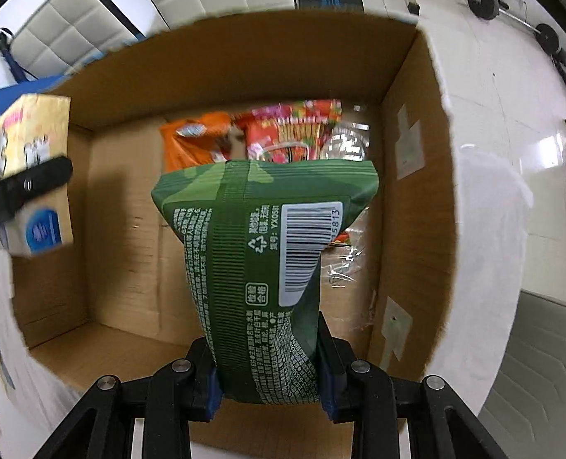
**camera to the green bag located at (260, 269) distance pls
[A] 6 cm
[B] 11 cm**
A

**Using depth, how far is the green bag located at (260, 269) from the spot at (228, 382)?
[A] 5 cm
[B] 8 cm**
A

**How far from the spot at (440, 217) is the spot at (437, 109)?
[A] 2 cm
[B] 10 cm
[C] 22 cm
[D] 5 cm**
D

**Which object lies further away from the lens, the spot at (140, 231) or the spot at (228, 382)?
[A] the spot at (140, 231)
[B] the spot at (228, 382)**
A

**Need depth of the spot at (440, 217) from the camera.
[A] 24 cm
[B] 10 cm
[C] 15 cm
[D] 39 cm**
B

**Estimate the true distance between the spot at (176, 178) and the spot at (446, 130).
[A] 6 cm
[B] 11 cm
[C] 37 cm
[D] 20 cm**
B

**Could you estimate how far the spot at (446, 130) is from the camera?
[A] 4 cm
[B] 1 cm
[C] 9 cm
[D] 2 cm**
C

**Give the depth of the spot at (334, 353) relative to the camera.
[A] 17 cm
[B] 8 cm
[C] 38 cm**
B

